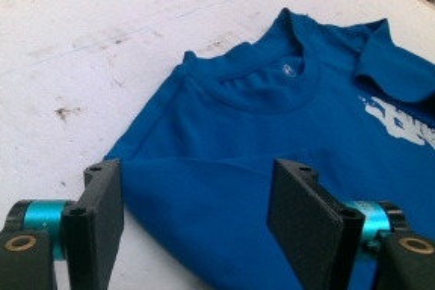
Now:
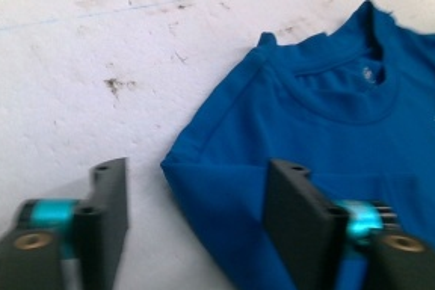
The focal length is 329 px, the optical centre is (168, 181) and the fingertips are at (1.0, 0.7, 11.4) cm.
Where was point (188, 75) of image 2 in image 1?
[125, 96]
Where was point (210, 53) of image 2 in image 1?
[144, 75]
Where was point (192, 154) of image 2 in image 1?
[126, 157]
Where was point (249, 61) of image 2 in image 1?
[174, 76]
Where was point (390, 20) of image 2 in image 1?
[310, 20]
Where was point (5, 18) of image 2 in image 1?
out of view
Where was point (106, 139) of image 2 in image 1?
[58, 155]
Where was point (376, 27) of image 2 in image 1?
[295, 29]
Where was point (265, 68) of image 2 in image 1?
[186, 80]
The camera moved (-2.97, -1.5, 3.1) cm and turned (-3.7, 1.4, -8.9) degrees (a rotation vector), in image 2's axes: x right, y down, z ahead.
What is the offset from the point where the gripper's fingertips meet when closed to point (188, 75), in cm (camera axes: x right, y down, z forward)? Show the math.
Same point in image 1: (125, 96)
Lens distortion: small
Corrected for the turn = (125, 96) rotated by (3.7, -1.4, 8.9) degrees = (132, 66)
Shift in x = 132 - 188 = -56 px
Pixels from centre = 132 - 168 = -36 px
Depth = (focal length · move right - pixels from centre · move ahead) / shift = (329 · (-2.97) - (-36) · 3.1) / (-56) = (-977.13 - (-111.6)) / (-56) = -865.53 / (-56) = 15.5 cm
Right of the camera = (x - centre x) · depth / focal length = (188 - 168) · 15.5 / 329 = 0.9 cm
Down from the camera = (y - centre y) · depth / focal length = (75 - 181) · 15.5 / 329 = -5.0 cm
From the fingertips = (right, down, depth) - fingertips = (0.9, -5.0, 15.5) - (1.0, 0.7, 11.4) = (-0.1, -5.7, 4.1) cm
Would the fingertips close on that exact spot? no
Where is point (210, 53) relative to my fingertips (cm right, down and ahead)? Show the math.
Same point in image 1: (144, 75)
Lens distortion: small
Corrected for the turn = (144, 75) rotated by (3.7, -1.4, 8.9) degrees = (154, 48)
Shift in x = 154 - 210 = -56 px
Pixels from centre = 154 - 168 = -14 px
Depth = (focal length · move right - pixels from centre · move ahead) / shift = (329 · (-2.97) - (-14) · 3.1) / (-56) = (-977.13 - (-43.4)) / (-56) = -933.73 / (-56) = 16.7 cm
Right of the camera = (x - centre x) · depth / focal length = (210 - 168) · 16.7 / 329 = 2.1 cm
Down from the camera = (y - centre y) · depth / focal length = (53 - 181) · 16.7 / 329 = -6.5 cm
From the fingertips = (right, down, depth) - fingertips = (2.1, -6.5, 16.7) - (1.0, 0.7, 11.4) = (1.1, -7.2, 5.3) cm
Would the fingertips close on that exact spot? no
